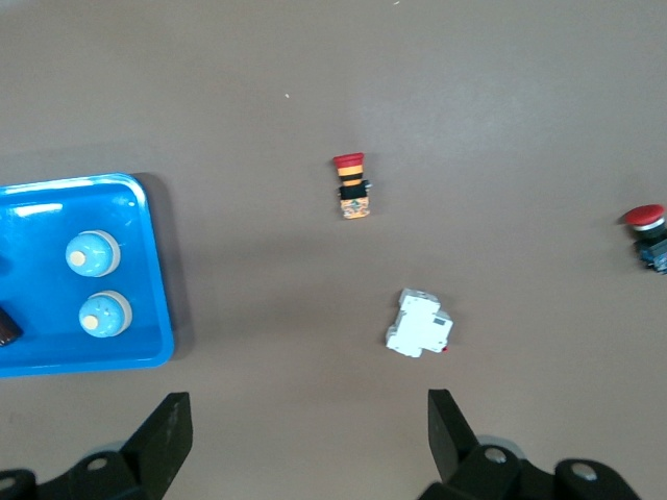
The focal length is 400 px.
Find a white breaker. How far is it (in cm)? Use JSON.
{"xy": [419, 324], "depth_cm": 50.3}
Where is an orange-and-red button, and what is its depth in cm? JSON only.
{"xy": [353, 188], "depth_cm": 48.5}
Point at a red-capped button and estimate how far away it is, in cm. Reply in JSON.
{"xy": [648, 219], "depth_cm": 45.9}
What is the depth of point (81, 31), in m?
0.506
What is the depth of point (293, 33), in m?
0.485
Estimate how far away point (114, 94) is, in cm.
51.6
